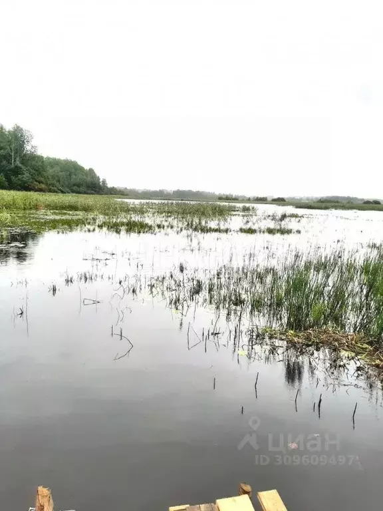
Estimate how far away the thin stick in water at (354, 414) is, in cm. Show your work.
Endpoints: (356, 402), (353, 429)
True size ≈ 33.7 cm
Size in pixels = √((356 − 353)² + (429 − 402)²) = 27 px
Focal length ≈ 350 px
Distance from the camera = focal length × true size ÷ size in pixels = 350 × 33.7 ÷ 27 = 436.9 cm
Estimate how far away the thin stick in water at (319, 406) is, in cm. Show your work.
Endpoints: (320, 393), (318, 418)
True size ≈ 31.3 cm
Size in pixels = √((320 − 318)² + (418 − 393)²) = 25 px
Distance from the camera = focal length × true size ÷ size in pixels = 350 × 31.3 ÷ 25 = 438.2 cm
